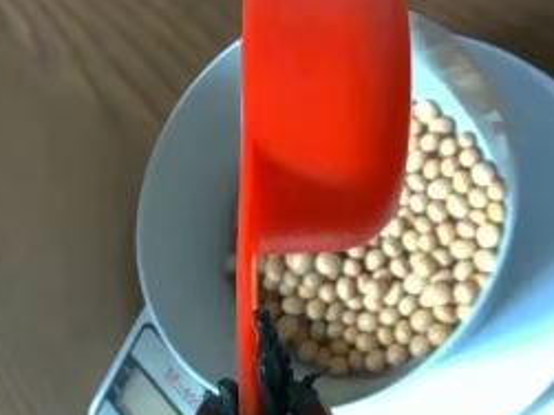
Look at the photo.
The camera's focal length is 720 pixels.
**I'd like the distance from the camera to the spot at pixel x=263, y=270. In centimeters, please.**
24.0 cm.

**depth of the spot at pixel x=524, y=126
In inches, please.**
8.6 in.

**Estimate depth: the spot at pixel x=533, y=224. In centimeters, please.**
21.0 cm.

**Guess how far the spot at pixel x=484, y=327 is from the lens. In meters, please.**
0.211 m.

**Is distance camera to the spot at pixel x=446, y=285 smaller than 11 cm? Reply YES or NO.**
NO.

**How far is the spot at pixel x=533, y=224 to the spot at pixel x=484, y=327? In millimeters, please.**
33 mm.

